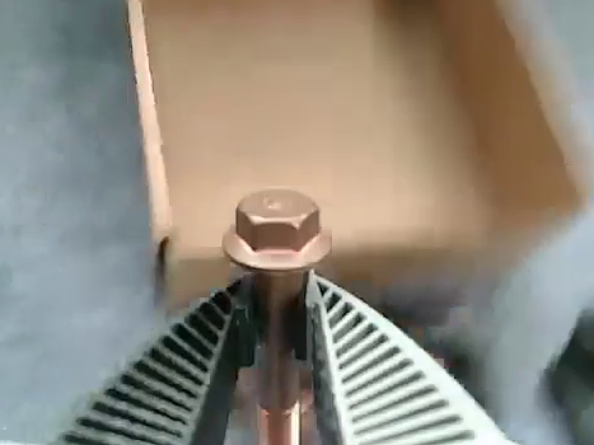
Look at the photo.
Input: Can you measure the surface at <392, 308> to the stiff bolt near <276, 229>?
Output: roughly 18.1cm
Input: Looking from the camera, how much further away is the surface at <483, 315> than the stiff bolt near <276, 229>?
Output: roughly 17.8cm
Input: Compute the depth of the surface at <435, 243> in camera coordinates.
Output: roughly 23.0cm
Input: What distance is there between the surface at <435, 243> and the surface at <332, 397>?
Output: roughly 14.8cm
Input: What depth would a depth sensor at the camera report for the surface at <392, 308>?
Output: roughly 27.5cm
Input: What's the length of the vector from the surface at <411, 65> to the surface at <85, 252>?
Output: roughly 21.4cm
